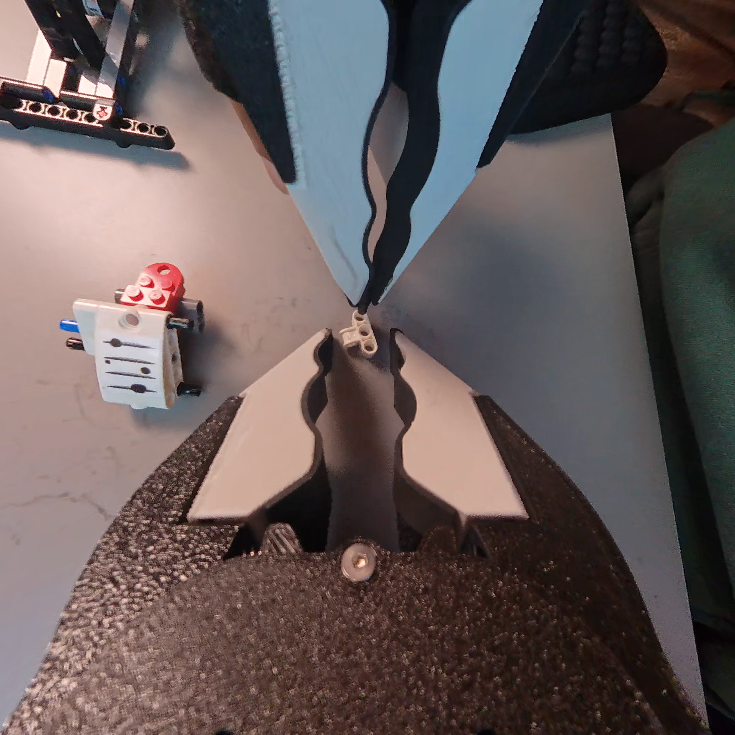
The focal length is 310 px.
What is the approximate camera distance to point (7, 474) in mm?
123

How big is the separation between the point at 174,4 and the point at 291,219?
0.17 metres

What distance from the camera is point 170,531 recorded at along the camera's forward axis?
6.0cm

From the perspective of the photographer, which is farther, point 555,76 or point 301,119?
point 555,76

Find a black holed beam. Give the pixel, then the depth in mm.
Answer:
[78,116], 151 mm

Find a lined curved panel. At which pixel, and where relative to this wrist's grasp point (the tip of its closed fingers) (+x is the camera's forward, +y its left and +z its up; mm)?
[137, 342], offset (-36, 87, -5)

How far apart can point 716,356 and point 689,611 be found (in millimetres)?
121

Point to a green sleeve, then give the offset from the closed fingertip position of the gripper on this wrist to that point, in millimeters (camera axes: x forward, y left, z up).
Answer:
(692, 358), offset (-4, -156, -10)

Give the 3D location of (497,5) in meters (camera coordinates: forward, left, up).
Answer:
(0.068, -0.029, 0.080)

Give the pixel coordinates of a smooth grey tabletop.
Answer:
(497, 358)

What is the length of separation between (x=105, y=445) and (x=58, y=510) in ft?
0.09

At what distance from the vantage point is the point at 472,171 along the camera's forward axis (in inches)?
3.85

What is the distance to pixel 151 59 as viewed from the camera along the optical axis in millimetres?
180

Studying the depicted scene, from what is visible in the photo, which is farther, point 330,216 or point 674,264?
point 674,264

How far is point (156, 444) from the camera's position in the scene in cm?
13.3

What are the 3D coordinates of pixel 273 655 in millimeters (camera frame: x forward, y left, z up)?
(42, 13, -39)

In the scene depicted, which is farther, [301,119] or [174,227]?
[174,227]

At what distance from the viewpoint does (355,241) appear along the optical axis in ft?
0.34

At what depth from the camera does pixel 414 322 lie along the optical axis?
16.4 centimetres

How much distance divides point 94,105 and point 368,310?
168mm

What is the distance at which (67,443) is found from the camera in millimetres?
129
